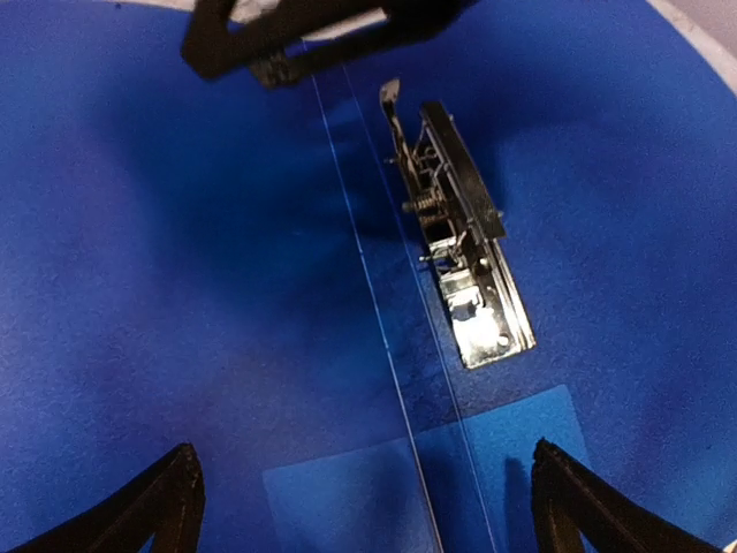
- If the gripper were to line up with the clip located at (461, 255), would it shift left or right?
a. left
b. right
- b.
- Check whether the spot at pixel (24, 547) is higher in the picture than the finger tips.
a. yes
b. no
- b.
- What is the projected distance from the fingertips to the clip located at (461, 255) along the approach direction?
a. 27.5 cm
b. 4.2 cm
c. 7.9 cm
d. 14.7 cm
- c.
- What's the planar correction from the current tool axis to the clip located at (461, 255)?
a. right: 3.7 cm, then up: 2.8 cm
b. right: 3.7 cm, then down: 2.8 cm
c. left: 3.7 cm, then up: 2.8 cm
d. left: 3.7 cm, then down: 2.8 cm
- a.
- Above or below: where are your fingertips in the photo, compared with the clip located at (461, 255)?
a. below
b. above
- a.
